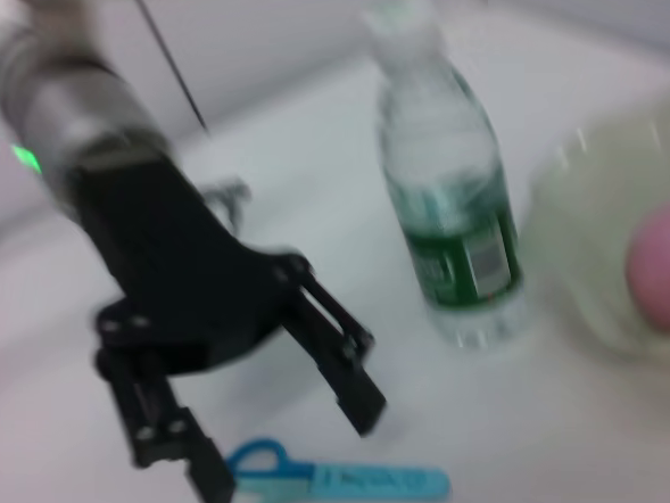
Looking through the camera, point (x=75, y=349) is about 51 cm away.
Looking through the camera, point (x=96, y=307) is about 55 cm away.
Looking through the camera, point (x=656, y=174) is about 41 cm away.
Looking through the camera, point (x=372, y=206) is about 54 cm away.
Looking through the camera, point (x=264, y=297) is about 27 cm away.
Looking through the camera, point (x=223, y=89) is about 77 cm away.
